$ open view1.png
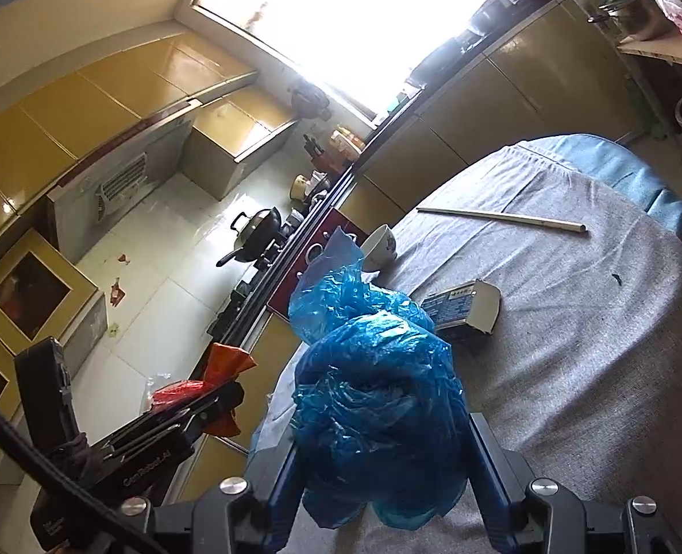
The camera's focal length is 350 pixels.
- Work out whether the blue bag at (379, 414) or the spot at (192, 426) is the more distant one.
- The spot at (192, 426).
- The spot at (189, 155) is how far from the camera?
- Approximately 172.1 cm.
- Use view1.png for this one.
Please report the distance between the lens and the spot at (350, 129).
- Approximately 214.5 cm.
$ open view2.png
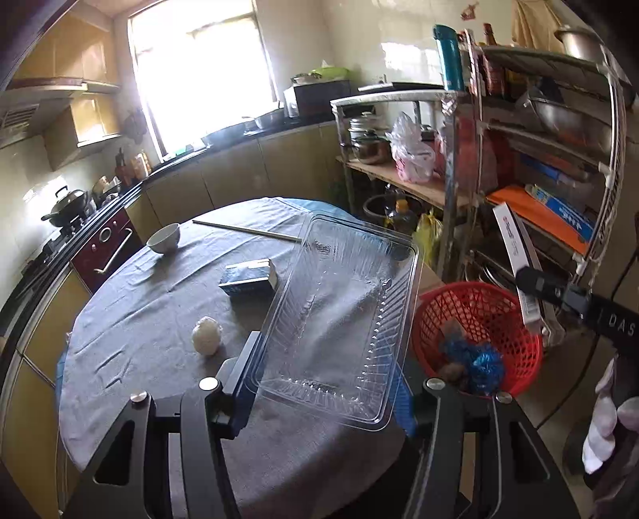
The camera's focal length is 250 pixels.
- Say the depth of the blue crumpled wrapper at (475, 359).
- Approximately 32.4 cm.
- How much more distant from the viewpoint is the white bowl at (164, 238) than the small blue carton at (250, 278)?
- Approximately 23.9 cm.
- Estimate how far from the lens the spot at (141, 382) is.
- Approximately 29.1 cm.
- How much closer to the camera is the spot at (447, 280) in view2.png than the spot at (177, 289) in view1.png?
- 79.8 cm.
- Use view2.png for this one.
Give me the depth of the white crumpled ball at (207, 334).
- Approximately 31.2 cm.
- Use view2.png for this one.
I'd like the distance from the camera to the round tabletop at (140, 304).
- Approximately 45.5 cm.
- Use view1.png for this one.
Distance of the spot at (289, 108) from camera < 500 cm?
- Yep.
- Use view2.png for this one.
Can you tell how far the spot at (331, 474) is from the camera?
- Approximately 19.1 cm.
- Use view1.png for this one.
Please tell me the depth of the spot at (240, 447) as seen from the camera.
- Approximately 80.7 cm.
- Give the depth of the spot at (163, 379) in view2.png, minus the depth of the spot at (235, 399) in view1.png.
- 6.0 cm.
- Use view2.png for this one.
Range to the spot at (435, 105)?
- Approximately 89.7 cm.
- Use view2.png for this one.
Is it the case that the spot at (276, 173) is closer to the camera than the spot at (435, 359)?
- Nope.
